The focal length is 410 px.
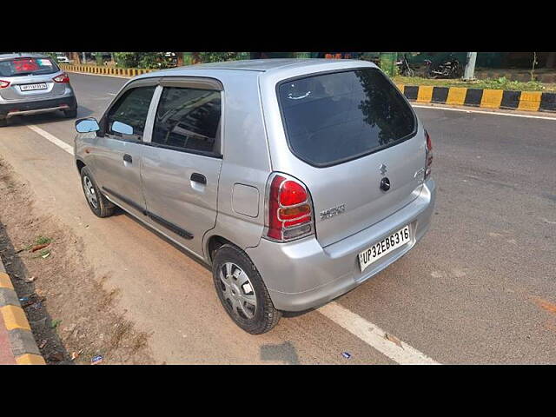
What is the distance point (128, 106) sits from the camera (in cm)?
363

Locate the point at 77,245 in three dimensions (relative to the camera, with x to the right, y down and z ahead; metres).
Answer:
(-2.04, 0.38, 4.14)

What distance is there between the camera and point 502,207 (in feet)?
13.9

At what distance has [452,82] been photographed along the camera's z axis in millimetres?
12547

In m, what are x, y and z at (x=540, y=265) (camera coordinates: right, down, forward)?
(2.08, 0.45, 3.22)

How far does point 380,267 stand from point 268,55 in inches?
773

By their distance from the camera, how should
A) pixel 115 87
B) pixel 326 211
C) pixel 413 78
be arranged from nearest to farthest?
pixel 326 211, pixel 413 78, pixel 115 87

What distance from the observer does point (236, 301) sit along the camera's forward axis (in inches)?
107

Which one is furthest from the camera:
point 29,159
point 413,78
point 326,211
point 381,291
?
point 413,78

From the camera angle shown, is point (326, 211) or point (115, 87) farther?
point (115, 87)

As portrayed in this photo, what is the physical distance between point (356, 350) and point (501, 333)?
0.92 m

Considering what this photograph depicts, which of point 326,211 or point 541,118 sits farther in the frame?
point 541,118

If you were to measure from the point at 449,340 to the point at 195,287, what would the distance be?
1.89 m

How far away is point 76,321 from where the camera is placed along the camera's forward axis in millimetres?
3055

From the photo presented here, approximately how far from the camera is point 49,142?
8.30 metres

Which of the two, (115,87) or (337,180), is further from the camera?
(115,87)

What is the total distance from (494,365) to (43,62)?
36.8ft

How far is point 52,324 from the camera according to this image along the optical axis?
3.07m

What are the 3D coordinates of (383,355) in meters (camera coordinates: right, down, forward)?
(0.63, 0.88, 2.44)

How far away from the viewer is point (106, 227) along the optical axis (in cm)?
445

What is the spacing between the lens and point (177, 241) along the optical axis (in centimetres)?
318

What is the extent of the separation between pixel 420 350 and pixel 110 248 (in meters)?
2.98

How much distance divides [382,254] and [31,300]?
9.40 ft
